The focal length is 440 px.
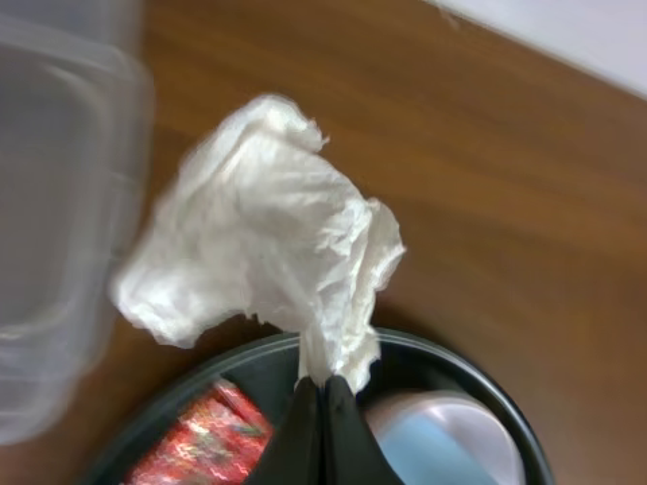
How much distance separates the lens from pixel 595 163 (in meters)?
0.373

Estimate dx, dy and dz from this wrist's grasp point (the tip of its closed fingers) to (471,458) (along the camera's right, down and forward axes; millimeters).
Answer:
(90, 99, 171)

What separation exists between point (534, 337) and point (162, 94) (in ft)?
1.069

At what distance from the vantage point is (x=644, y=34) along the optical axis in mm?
327

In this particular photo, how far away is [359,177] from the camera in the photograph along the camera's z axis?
30.6 centimetres

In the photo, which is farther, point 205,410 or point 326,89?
point 326,89

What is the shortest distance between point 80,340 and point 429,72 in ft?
0.967

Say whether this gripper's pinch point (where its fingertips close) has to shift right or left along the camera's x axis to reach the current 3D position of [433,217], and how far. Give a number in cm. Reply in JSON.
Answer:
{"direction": "right", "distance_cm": 8.1}

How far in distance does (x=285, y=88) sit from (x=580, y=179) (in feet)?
0.851

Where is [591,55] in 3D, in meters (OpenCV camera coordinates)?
(0.219, -0.153, 0.353)

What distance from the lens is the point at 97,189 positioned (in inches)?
9.89

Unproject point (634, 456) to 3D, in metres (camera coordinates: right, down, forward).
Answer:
(0.272, 0.187, 0.376)

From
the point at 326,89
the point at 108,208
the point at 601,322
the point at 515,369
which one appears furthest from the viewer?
the point at 601,322

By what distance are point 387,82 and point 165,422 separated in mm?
269

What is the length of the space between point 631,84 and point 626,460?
0.329 meters

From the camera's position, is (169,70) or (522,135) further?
(522,135)

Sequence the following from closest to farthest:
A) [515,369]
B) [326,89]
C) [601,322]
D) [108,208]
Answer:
[108,208] → [326,89] → [515,369] → [601,322]

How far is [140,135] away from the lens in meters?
0.264

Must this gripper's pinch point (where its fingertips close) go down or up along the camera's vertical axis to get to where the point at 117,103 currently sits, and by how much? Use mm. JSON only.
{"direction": "up", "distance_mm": 116}

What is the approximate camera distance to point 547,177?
357mm

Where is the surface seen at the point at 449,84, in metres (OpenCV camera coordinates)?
(0.096, -0.120, 0.331)

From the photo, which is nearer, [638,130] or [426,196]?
[426,196]

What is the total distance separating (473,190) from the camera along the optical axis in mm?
335

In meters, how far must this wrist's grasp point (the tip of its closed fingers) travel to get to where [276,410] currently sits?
0.201

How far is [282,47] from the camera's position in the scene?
0.294 metres

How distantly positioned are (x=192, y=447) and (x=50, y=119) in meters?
0.206

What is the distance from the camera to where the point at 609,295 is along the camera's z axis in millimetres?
373
